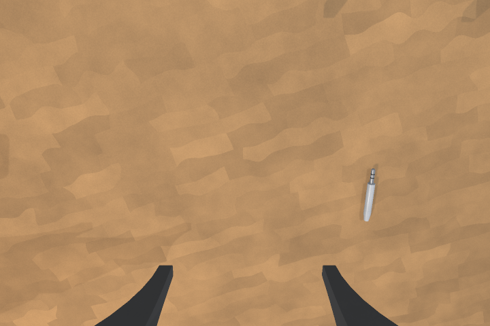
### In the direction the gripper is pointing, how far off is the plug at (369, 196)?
0.120 m.

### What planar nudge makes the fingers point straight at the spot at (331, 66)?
0.065 m to the right; 0.095 m up.

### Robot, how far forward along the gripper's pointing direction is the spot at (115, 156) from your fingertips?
0.123 m.

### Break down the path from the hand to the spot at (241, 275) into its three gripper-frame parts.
0.010 m to the left; 0.104 m down; 0.129 m forward.

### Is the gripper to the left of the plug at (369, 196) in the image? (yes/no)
Yes.

